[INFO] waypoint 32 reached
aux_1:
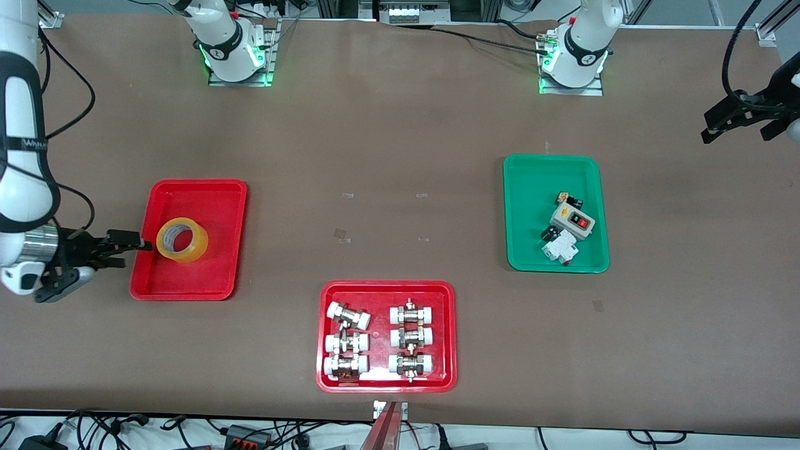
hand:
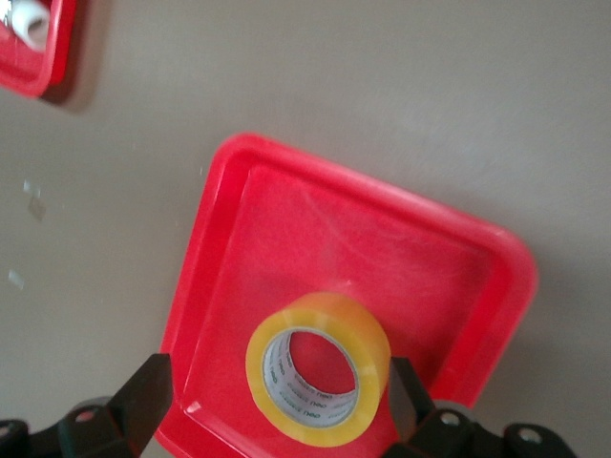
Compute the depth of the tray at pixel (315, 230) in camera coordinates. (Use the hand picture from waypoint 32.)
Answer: ~12.7 in
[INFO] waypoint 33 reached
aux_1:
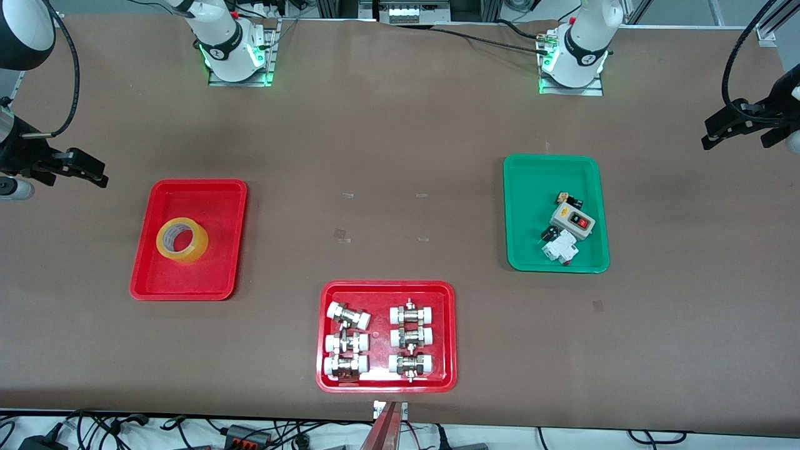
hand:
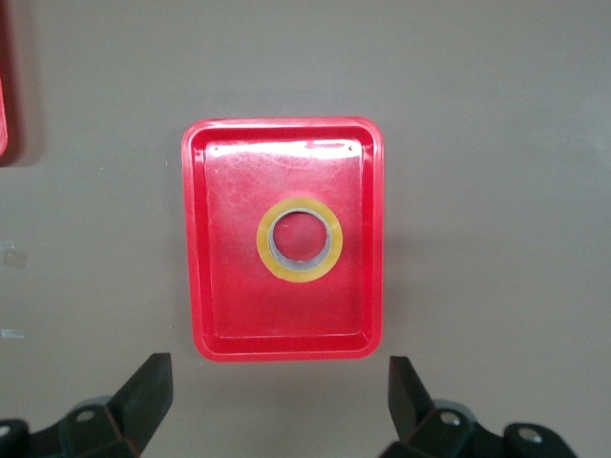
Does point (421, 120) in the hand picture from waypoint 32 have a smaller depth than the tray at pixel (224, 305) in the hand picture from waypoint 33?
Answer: Yes
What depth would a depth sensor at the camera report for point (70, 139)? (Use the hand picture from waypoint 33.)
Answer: ~20.0 in
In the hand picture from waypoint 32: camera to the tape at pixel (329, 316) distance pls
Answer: ~10.9 in
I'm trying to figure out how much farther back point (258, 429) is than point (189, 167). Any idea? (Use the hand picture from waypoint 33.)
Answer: ~3.2 in
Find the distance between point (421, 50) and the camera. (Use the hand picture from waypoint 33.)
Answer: ~19.6 in
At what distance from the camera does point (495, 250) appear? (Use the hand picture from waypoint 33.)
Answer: ~21.1 in
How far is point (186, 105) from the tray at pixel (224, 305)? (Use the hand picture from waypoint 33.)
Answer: ~11.3 in
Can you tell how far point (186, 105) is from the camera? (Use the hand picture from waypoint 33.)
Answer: ~19.8 in
